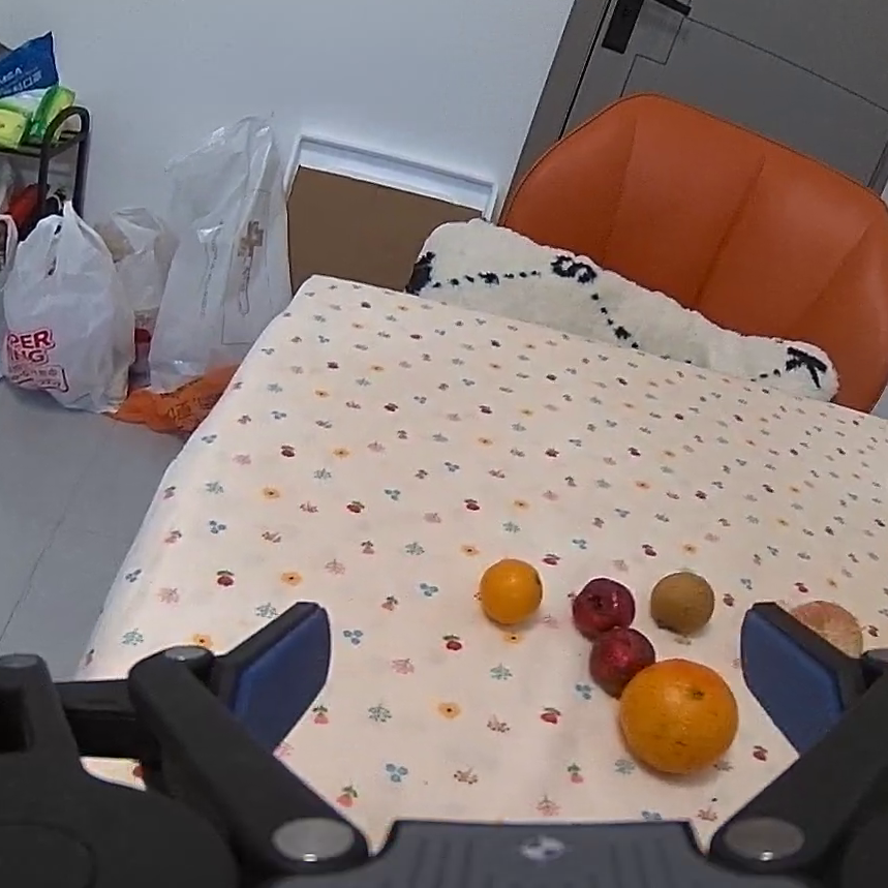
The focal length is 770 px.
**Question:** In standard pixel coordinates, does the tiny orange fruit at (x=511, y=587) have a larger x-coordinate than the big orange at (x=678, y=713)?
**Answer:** No.

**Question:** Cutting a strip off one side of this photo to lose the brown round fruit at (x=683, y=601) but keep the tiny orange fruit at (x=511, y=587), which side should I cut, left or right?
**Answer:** Right.

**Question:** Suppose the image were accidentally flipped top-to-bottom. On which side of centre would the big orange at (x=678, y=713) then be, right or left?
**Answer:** Right.

